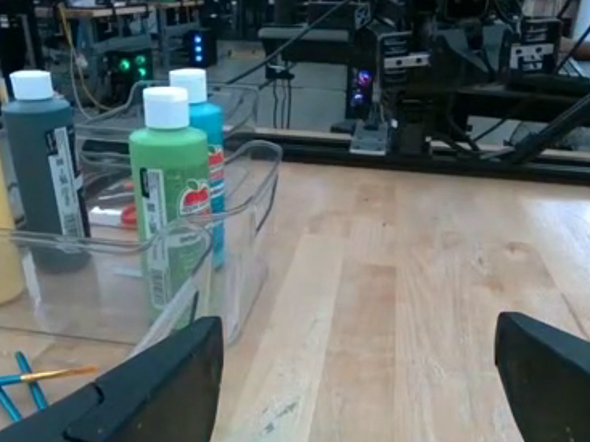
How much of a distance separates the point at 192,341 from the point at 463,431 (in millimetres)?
259

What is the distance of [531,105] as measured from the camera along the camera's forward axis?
961 mm

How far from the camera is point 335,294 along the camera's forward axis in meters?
0.431

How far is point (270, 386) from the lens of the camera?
33.0 centimetres

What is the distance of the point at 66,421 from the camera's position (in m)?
0.063

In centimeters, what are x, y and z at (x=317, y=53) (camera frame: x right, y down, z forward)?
(4.8, -35.4, 111.8)

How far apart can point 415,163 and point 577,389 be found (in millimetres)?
670

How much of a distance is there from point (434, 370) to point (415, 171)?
0.428 m

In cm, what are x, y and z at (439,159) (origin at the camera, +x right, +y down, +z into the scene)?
(20.1, -8.4, 72.2)

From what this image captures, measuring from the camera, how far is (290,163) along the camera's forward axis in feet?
2.464

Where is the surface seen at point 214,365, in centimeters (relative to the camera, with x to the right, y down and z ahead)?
(-1.5, 2.7, 9.7)

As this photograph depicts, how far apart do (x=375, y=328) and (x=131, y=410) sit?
338 mm

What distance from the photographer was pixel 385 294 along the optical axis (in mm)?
432

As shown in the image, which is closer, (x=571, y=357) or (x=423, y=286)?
(x=571, y=357)

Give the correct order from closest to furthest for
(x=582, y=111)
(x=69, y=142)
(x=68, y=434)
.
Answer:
(x=68, y=434) < (x=69, y=142) < (x=582, y=111)

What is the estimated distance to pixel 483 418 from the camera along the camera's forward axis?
30.6cm

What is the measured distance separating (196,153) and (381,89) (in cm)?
29.6

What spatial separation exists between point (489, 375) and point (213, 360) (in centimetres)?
29.7

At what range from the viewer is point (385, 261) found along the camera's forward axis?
48.7 centimetres

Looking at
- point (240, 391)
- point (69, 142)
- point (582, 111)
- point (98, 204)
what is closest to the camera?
point (240, 391)

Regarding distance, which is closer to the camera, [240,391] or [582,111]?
[240,391]

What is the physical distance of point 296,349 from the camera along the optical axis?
0.365m

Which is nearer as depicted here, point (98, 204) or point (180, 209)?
point (180, 209)
